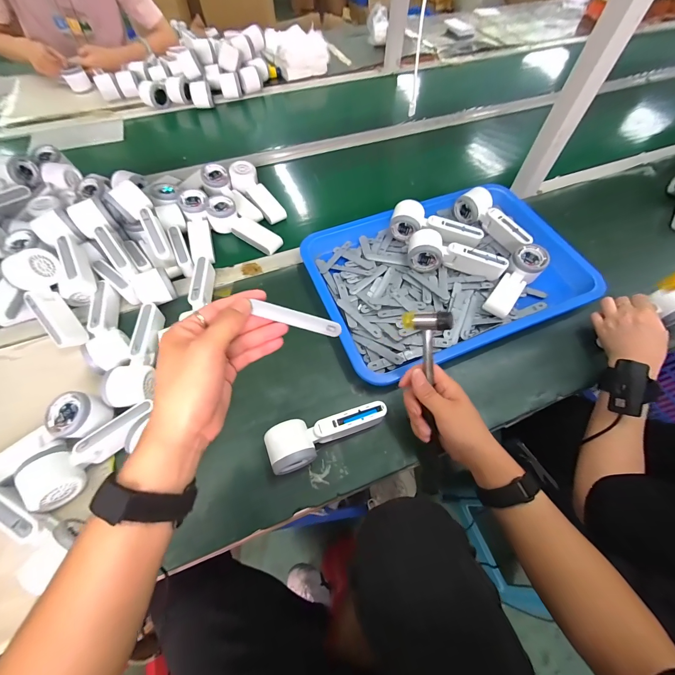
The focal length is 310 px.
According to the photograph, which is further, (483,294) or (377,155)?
(377,155)

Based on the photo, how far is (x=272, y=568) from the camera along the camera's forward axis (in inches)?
38.33

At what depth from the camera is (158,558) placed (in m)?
0.24

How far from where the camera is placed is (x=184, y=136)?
984 mm

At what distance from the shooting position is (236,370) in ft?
1.02

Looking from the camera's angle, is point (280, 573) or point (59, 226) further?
point (280, 573)

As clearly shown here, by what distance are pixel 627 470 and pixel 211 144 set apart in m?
1.30

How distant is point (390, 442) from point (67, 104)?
1526 millimetres

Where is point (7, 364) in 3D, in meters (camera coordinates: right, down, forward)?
(-0.549, 0.045, 0.513)

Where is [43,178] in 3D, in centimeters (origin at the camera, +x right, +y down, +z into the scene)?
(-63.8, -34.6, 67.0)

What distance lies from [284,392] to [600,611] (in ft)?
1.43

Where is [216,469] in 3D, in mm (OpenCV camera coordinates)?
(-168, 183, 429)

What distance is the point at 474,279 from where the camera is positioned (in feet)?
1.81

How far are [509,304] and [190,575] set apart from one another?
644mm

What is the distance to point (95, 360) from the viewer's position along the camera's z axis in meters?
0.45

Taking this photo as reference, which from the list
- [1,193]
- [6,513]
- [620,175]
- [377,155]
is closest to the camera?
[6,513]

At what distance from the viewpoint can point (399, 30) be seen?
1.01 m

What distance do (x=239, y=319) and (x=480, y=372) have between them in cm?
38.1

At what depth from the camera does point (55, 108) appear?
104.3 cm

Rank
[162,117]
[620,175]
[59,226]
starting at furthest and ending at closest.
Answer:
1. [162,117]
2. [620,175]
3. [59,226]

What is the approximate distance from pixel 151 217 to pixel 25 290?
0.23 metres

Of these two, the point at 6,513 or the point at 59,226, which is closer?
the point at 6,513

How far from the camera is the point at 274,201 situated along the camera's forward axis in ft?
2.22
